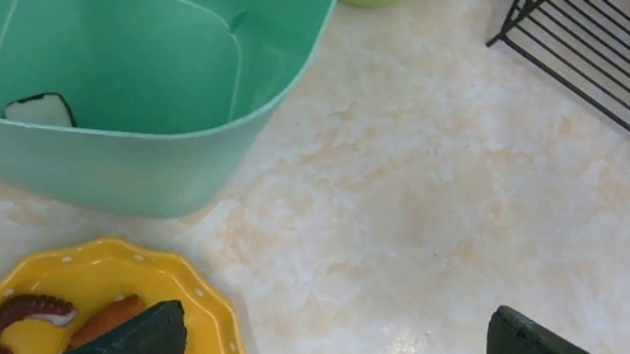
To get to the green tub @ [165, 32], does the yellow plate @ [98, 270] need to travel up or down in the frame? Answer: up
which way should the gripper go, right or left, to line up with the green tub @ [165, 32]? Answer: left
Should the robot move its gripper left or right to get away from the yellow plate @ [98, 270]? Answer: right
